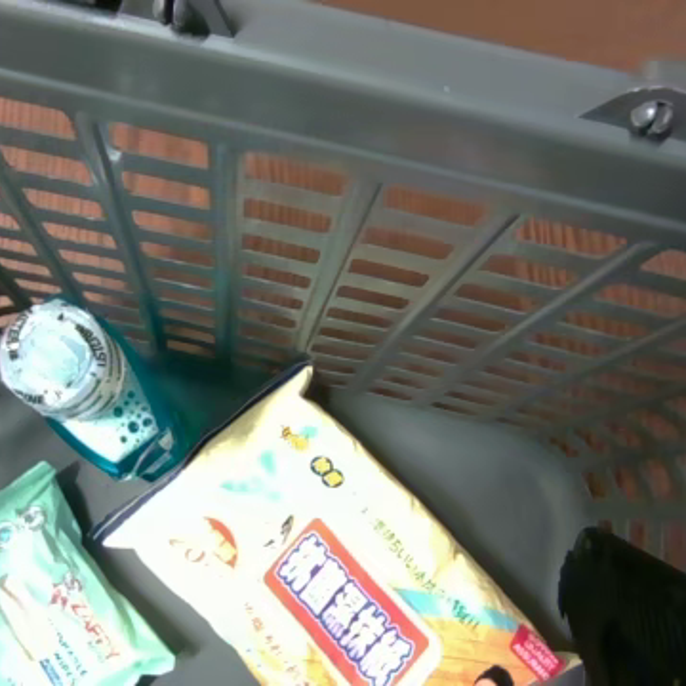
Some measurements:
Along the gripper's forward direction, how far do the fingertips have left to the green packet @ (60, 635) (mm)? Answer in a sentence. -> Only counting the approach direction, the green packet @ (60, 635) is forward of the fingertip plane by 131 mm.
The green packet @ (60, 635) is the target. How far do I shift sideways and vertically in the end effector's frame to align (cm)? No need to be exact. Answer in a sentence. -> Aligning the claw with the green packet @ (60, 635) in the gripper's own frame takes 10 cm to the left and 18 cm down.
